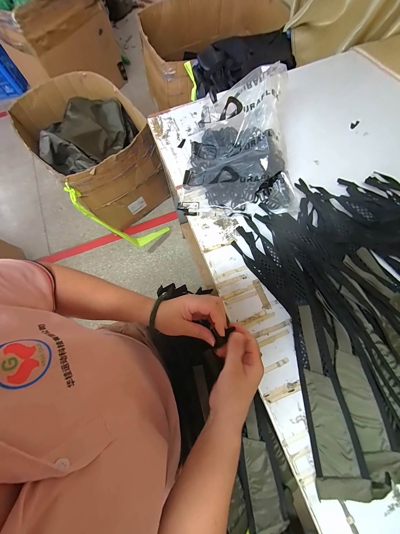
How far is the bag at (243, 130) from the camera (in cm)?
49.0
